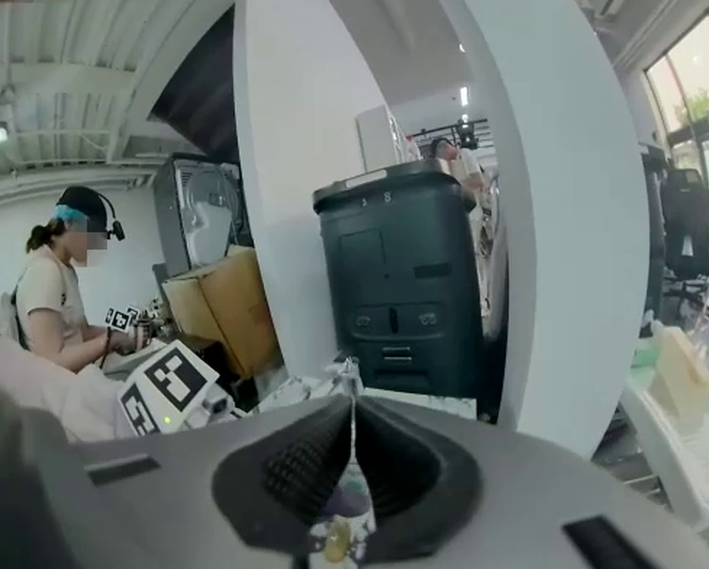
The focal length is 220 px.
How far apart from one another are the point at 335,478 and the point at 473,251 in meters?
0.736

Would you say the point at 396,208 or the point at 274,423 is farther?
the point at 396,208

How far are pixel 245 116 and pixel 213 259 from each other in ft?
3.238

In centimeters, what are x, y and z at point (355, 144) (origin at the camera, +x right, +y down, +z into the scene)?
(1.3, -106.1, 149.6)

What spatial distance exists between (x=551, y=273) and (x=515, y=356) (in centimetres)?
23.9

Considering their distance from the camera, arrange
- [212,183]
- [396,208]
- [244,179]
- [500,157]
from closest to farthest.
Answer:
[500,157], [396,208], [244,179], [212,183]

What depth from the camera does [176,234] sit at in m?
1.234

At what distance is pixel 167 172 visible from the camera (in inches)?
45.37

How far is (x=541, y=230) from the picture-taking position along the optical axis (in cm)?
25.6

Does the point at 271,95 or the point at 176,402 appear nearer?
the point at 176,402

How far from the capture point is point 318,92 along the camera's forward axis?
3.524 ft

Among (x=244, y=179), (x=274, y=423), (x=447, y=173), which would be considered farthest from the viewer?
(x=244, y=179)

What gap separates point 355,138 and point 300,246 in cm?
114.7

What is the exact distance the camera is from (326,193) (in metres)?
0.663

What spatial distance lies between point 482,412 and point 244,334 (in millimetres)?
1007

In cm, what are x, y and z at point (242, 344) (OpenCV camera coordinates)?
(-44.2, 23.8, 79.2)

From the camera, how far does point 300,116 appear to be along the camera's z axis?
36.70 inches

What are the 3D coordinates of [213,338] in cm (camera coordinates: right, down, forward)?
(-55.4, 21.3, 75.9)

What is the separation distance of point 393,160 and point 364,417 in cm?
177.1

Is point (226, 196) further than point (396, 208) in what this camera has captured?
Yes

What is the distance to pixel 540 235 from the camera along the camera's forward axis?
25.9cm

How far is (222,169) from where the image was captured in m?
1.430

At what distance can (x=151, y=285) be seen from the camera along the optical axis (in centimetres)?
226.3
